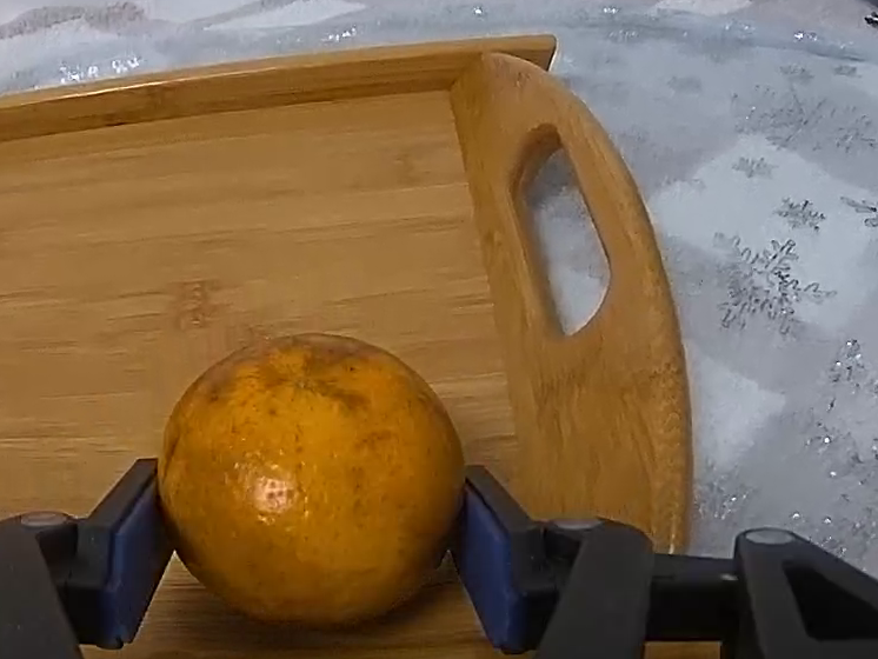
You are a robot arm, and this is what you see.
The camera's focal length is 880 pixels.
The width of the orange at (312,474) is four centimetres.
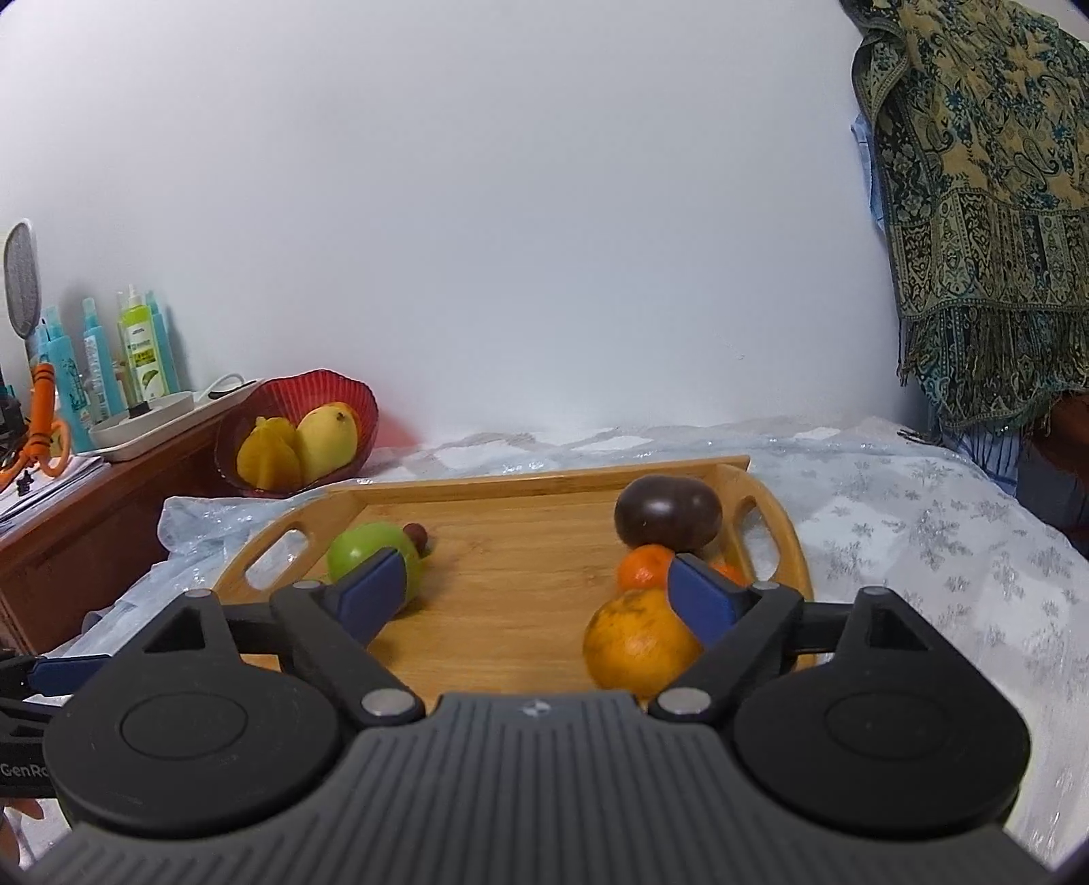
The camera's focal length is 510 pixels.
The width of the dark fruit at (671,511) is four centimetres.
